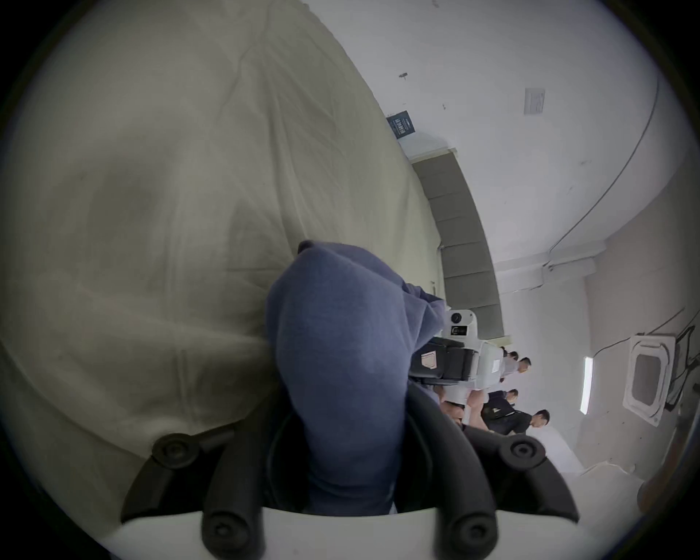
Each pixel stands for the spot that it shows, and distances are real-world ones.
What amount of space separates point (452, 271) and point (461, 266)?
0.051 meters

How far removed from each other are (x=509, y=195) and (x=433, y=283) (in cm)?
174.7

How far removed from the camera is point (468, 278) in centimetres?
90.7

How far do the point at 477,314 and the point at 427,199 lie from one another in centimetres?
68.5

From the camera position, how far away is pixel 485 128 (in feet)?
2.929

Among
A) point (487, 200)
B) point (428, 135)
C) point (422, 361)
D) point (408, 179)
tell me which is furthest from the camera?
point (487, 200)

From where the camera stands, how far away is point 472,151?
110.9 cm

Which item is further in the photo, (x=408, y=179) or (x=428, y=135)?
(x=428, y=135)

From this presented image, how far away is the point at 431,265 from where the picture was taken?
0.749m

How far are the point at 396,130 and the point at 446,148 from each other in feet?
1.246

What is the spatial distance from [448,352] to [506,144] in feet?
5.406

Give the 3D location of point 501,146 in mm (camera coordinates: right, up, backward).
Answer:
(1079, 960, -1009)

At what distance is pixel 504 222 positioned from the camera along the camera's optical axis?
2099mm

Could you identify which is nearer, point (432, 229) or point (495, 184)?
point (432, 229)

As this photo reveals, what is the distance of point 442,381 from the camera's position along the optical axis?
0.188 meters

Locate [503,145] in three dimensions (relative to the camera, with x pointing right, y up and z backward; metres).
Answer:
(1.089, 0.963, -0.992)

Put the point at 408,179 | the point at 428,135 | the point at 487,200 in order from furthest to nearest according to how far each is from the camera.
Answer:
the point at 487,200, the point at 428,135, the point at 408,179

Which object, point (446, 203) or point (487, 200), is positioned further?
point (487, 200)

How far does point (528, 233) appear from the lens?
237.1cm

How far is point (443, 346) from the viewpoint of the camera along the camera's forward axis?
0.623 ft

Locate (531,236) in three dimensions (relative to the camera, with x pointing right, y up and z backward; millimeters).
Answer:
(2933, 720, -2465)

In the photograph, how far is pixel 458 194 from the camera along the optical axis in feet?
3.283

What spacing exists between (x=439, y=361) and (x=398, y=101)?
120.6 centimetres
